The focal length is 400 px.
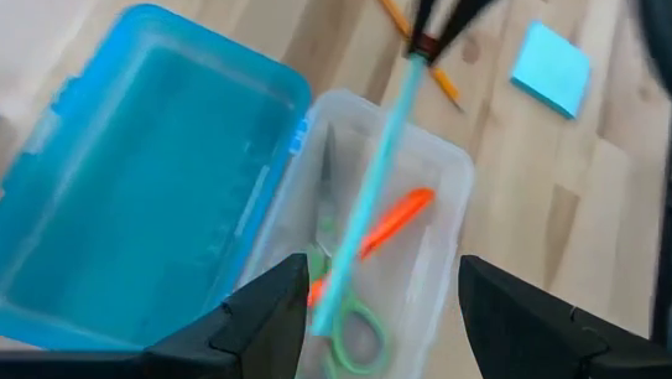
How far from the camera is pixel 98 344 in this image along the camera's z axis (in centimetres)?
24.9

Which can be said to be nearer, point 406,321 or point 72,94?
point 72,94

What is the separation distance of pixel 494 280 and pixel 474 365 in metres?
0.269

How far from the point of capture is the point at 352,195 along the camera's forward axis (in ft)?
1.045

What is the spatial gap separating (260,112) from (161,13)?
0.093 metres

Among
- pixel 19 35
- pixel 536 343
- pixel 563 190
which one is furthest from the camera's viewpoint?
pixel 563 190

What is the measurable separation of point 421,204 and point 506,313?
0.818 feet

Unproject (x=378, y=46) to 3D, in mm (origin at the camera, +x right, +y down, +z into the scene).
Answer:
(38, -127, 360)

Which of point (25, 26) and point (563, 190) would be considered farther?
point (563, 190)

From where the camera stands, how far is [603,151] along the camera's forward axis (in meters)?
0.403

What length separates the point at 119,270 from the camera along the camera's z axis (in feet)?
0.867

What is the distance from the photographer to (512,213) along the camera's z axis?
0.355 m

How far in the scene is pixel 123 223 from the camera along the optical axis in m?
0.272

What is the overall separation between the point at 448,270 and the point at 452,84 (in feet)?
0.570

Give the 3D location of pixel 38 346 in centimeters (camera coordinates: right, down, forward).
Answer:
(-17.5, 9.3, 23.9)

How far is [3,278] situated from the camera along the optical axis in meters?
0.247

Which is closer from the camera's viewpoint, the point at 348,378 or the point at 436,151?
the point at 348,378

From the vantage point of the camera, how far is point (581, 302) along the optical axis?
35.2 cm

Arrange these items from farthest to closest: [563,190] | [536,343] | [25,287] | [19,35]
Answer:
[563,190] → [19,35] → [25,287] → [536,343]

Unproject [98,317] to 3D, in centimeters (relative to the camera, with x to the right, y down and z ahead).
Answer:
(-15.0, 8.1, 25.5)

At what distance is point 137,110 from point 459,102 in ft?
0.877

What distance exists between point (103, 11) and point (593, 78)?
0.465 meters

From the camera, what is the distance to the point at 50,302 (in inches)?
9.87
